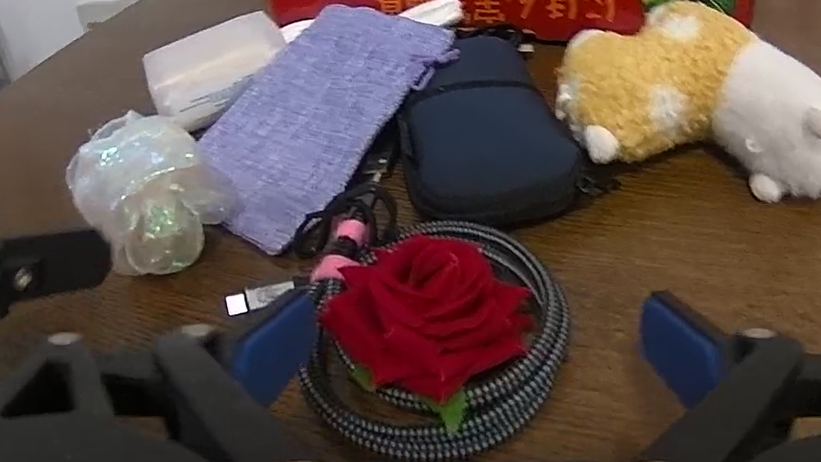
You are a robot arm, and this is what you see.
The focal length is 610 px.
In which direction, rightward or leftward from the camera, would a sideways sweep of the red rose at (428, 316) bring it into contact with the plush toy at (692, 75)?
rightward
If a caption for this image read 'the red rose at (428, 316) is on the left, the plush toy at (692, 75) is on the right', would the caption contain an error?
no
First claim: the red rose at (428, 316) is closer to the camera than the plush toy at (692, 75). Second claim: the plush toy at (692, 75) is closer to the camera than the red rose at (428, 316). Which should be accepted, the first claim or the second claim?
the first claim
If the photo is trimmed a little at a time from the bottom, which of the plush toy at (692, 75) or the red rose at (428, 316) gets cut off first?
the red rose
Assuming they are the same real size, which would fill less of this camera's frame, the red rose at (428, 316) or the plush toy at (692, 75)?
the plush toy
